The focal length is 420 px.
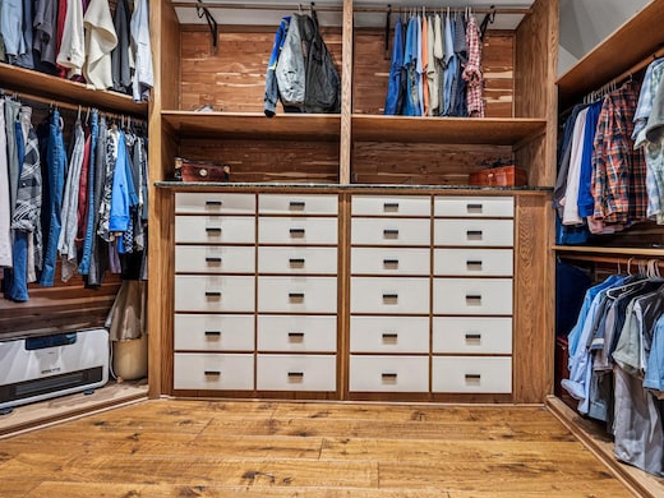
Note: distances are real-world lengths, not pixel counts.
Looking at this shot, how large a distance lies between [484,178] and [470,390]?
1.34m

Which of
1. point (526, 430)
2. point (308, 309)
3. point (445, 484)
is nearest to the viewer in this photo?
point (445, 484)

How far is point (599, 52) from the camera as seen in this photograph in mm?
2009

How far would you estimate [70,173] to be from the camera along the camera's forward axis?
2.41m

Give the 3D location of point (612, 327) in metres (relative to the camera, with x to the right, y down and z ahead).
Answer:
(1.23, 0.34, 1.78)

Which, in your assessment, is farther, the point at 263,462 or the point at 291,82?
the point at 291,82

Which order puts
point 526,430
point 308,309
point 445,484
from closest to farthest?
point 445,484, point 526,430, point 308,309

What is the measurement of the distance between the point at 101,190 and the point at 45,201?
0.87 ft

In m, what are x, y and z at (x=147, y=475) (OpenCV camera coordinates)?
(-0.76, 0.94, 1.79)

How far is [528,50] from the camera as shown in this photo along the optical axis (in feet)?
9.19

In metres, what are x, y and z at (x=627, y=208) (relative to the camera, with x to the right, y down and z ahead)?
(1.37, -0.19, 1.87)

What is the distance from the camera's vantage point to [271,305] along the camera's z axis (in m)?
2.55

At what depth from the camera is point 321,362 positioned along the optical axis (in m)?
2.53

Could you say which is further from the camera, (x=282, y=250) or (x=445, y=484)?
(x=282, y=250)

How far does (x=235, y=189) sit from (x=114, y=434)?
142 cm

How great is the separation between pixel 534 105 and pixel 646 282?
1.36 meters

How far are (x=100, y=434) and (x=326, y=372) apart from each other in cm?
118

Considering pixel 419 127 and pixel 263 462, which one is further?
pixel 419 127

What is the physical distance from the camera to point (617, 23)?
2.47 metres

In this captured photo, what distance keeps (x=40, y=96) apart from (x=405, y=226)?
7.33ft

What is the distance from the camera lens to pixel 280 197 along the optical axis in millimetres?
2540

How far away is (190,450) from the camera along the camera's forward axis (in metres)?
1.99

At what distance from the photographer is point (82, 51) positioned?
232 cm
